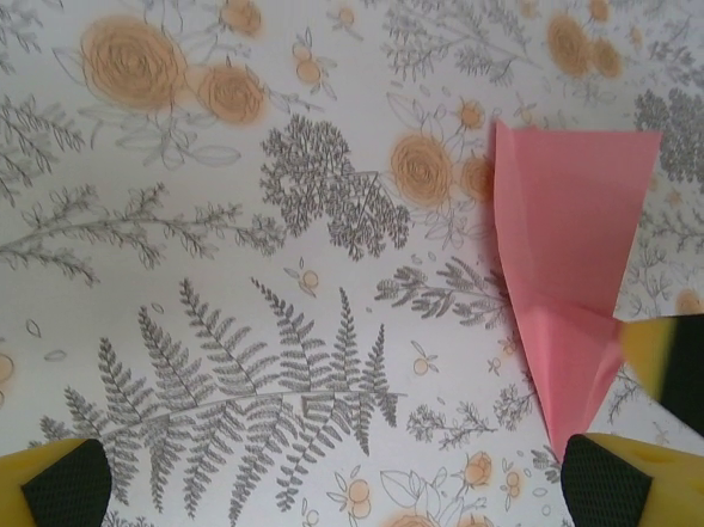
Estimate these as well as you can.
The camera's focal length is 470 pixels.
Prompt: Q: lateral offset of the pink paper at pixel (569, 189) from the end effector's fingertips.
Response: Looks like 5.8 inches right.

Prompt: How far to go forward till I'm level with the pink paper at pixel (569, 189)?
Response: It's 8.3 inches.

